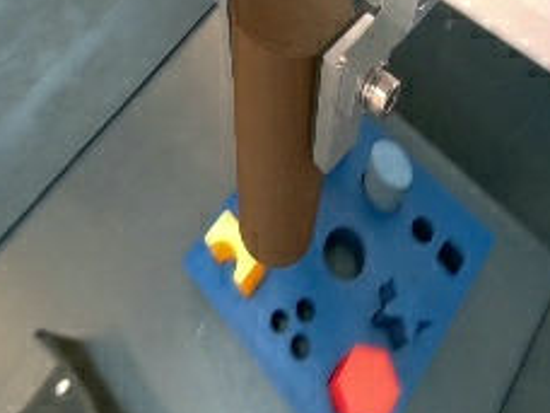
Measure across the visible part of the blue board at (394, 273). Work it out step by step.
Physical size ≈ 24.0 cm
Opposite edges: (266, 371), (472, 215)
Apparent size = √((472 - 266)² + (371 - 215)²) = 258 px
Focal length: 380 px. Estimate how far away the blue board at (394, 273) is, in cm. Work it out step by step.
Distance = focal length × physical size / apparent size = 380 × 24.0 / 258 = 35.3 cm
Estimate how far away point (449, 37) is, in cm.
39.0
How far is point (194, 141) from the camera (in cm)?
49.7
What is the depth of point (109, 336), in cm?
42.7
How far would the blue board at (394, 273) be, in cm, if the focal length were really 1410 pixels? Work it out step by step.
Distance = focal length × physical size / apparent size = 1410 × 24.0 / 258 = 131.2 cm
